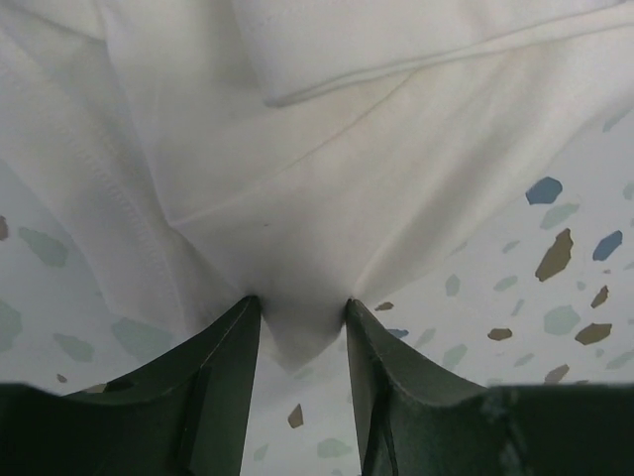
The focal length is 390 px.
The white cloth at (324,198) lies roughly 43mm from the fingertips.
